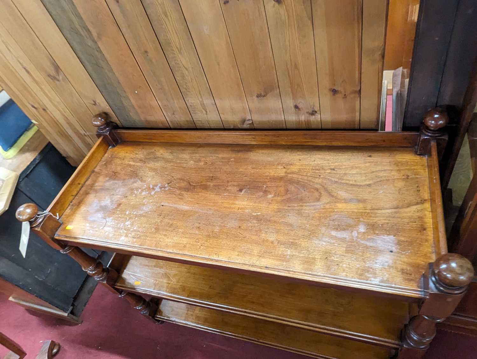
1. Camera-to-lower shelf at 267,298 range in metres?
Around 1.424 metres
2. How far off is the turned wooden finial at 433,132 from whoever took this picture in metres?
Around 1.134 metres
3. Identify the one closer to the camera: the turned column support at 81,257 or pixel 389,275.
Pixel 389,275
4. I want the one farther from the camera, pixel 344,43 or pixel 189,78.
Pixel 189,78
